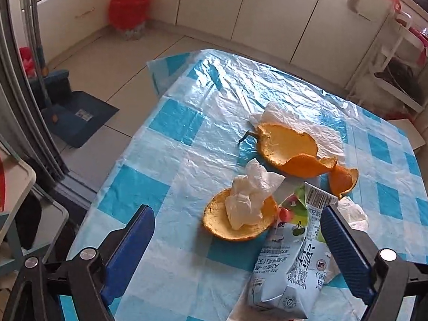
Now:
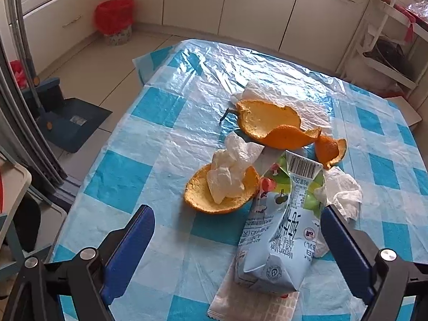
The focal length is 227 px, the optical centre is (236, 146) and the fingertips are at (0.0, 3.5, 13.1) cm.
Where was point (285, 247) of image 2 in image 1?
[300, 278]
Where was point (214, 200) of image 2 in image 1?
[232, 226]
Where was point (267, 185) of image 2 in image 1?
[285, 215]
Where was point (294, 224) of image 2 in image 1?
[308, 256]
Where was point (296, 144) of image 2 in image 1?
[312, 174]
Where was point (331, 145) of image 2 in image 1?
[345, 176]
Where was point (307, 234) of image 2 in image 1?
[319, 265]
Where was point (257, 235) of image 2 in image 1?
[273, 265]
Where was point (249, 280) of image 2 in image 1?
[264, 306]
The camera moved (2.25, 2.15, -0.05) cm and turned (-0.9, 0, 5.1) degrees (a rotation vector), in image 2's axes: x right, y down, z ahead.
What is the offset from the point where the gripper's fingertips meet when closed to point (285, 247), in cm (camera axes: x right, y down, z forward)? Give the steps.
In image 1: (300, 278)
Lens distortion: too large to triangulate
Depth by eye ≈ 15.1 cm
Right of the camera ≈ 3.6 cm
Down from the camera ≈ 7.4 cm
From the fingertips = (right, down, depth) − fingertips = (3.6, 7.4, 15.1) − (0.0, 3.5, 13.1) = (3.6, 3.9, 2.0) cm
If I closed now, would that point be between the fingertips? no
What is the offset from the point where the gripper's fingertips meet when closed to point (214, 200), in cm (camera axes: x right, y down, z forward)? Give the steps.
In image 1: (232, 226)
Lens distortion: small
Corrected for the turn = (232, 226) rotated by (0.9, 0, -5.1) degrees = (239, 222)
Parallax in x = 239 − 214 = 25 px
Pixels from centre = 239 − 236 = 3 px
Depth = (focal length × move right − pixels from centre × move ahead) ÷ parallax = (227 × 2.25 − 3 × (-0.05)) ÷ 25 = (510.75 − (-0.15)) ÷ 25 = 510.9 ÷ 25 = 20.4 cm
Right of the camera = (x − centre x) × depth ÷ focal length = (214 − 236) × 20.4 ÷ 227 = -2.0 cm
Down from the camera = (y − centre y) × depth ÷ focal length = (200 − 146) × 20.4 ÷ 227 = 4.9 cm
From the fingertips = (right, down, depth) − fingertips = (-2.0, 4.9, 20.4) − (0.0, 3.5, 13.1) = (-2.0, 1.4, 7.3) cm
If I closed now, would that point be between the fingertips? no
